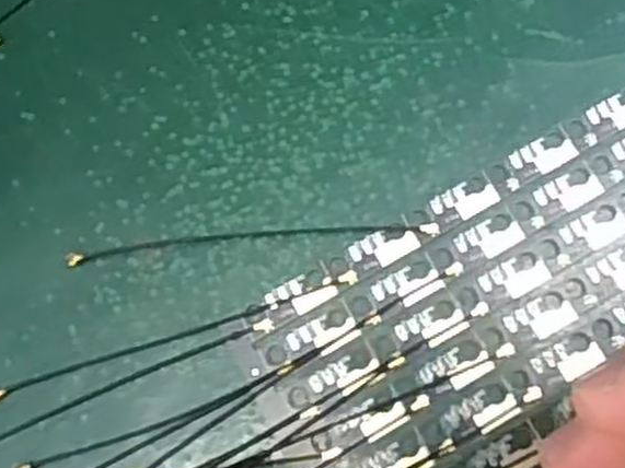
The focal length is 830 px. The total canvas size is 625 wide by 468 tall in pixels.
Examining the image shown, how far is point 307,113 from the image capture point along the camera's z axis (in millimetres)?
187

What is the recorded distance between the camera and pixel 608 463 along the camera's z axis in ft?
0.442

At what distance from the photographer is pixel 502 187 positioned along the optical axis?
17.8cm

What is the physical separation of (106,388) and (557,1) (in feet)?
0.429

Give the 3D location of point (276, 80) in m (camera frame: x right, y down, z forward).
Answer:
(-0.008, -0.035, 0.189)

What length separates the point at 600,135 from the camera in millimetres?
178

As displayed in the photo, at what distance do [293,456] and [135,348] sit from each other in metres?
0.040

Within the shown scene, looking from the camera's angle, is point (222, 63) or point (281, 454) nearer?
point (281, 454)

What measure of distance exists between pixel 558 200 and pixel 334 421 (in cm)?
6.6

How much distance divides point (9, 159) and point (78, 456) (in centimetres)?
6.7

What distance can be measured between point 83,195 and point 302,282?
5.3 cm

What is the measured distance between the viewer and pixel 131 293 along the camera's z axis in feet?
0.598

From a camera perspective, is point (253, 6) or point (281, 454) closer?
point (281, 454)

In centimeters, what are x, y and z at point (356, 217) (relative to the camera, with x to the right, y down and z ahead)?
(1.0, -0.4, 18.1)

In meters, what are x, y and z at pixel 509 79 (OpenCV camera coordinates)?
(0.044, -0.035, 0.184)

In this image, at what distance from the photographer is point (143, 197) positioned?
0.186 m

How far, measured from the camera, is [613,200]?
0.175 metres

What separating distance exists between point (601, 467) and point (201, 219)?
3.73 inches

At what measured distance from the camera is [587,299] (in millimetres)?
171

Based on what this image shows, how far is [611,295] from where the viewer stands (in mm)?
170
